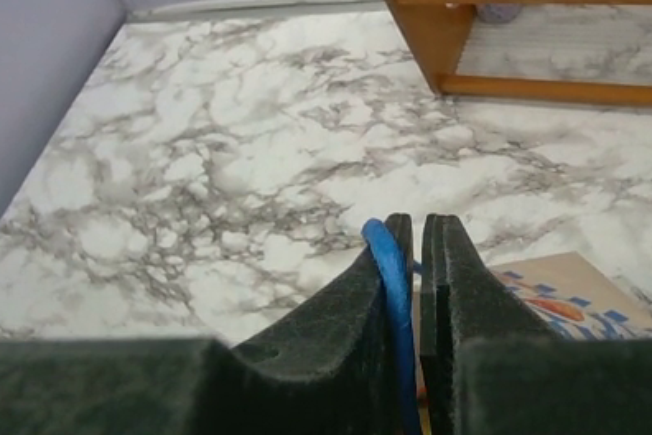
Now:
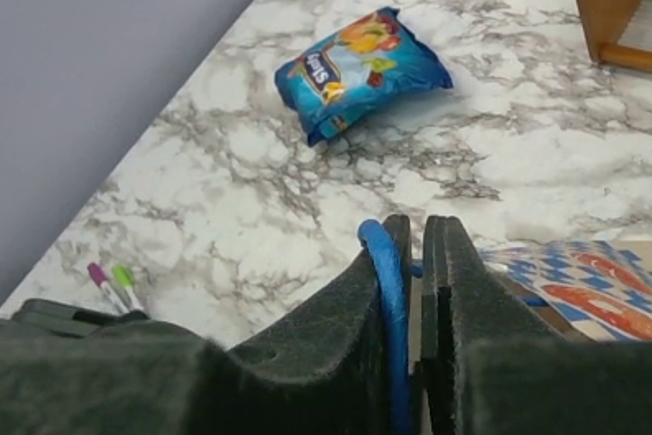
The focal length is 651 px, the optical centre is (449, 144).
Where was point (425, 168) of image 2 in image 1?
[292, 230]
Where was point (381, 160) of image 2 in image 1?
[246, 230]
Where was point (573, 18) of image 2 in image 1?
[410, 55]
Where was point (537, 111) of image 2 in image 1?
[391, 151]
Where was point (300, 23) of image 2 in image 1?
[139, 103]
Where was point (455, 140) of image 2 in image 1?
[317, 196]
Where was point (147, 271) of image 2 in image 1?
hidden
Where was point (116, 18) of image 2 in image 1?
out of view
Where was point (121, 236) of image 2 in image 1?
out of view
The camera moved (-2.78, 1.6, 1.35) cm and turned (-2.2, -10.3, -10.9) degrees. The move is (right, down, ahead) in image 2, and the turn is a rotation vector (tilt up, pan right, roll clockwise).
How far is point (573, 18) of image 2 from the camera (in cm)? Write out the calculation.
Same point in image 1: (410, 55)
Lens distortion: small
Without the rotation = (410, 55) rotated by (2.2, 10.3, 10.9) degrees = (547, 34)
Shift in x = 547 - 573 = -26 px
Pixels from centre = 547 - 449 = 98 px
Depth = (focal length * move right - pixels from centre * move ahead) / shift = (651 * (-2.78) - 98 * 1.35) / (-26) = (-1809.78 - 132.3) / (-26) = -1942.08 / (-26) = 74.7 cm
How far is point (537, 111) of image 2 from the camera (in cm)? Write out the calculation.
Same point in image 1: (391, 151)
Lens distortion: small
Without the rotation = (391, 151) rotated by (2.2, 10.3, 10.9) degrees = (510, 126)
Shift in x = 510 - 537 = -27 px
Pixels from centre = 510 - 449 = 61 px
Depth = (focal length * move right - pixels from centre * move ahead) / shift = (651 * (-2.78) - 61 * 1.35) / (-27) = (-1809.78 - 82.35) / (-27) = -1892.13 / (-27) = 70.1 cm
